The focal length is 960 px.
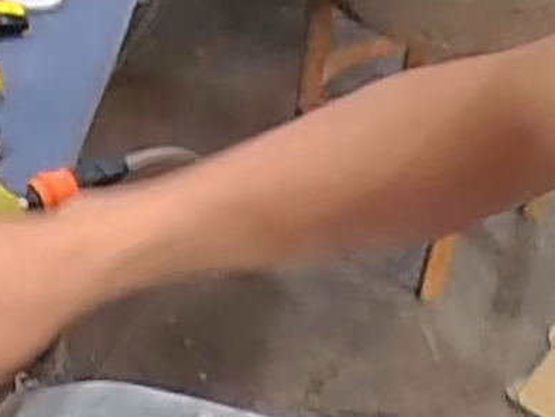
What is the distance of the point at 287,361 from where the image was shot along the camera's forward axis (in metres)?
1.391

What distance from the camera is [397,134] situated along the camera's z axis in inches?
17.68

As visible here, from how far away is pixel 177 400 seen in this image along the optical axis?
55.6 centimetres

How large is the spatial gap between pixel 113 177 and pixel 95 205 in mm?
175

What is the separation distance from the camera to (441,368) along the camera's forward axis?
146.7 centimetres

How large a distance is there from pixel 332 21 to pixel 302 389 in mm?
623

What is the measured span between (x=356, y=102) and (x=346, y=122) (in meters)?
0.015

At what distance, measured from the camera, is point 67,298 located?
1.199 ft

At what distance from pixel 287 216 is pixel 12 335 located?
131 mm

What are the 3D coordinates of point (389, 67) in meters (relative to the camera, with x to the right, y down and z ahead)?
(0.204, -0.261, 1.804)

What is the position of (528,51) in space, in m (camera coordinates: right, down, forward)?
(0.119, -0.074, 0.469)

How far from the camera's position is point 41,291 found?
358mm

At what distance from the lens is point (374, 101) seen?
1.503 feet

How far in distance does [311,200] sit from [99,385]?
217mm

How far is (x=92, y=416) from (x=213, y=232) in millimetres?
188

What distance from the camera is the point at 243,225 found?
410mm

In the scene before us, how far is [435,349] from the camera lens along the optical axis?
1463 mm

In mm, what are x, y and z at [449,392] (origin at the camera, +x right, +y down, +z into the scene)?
(256, 275, 1462)
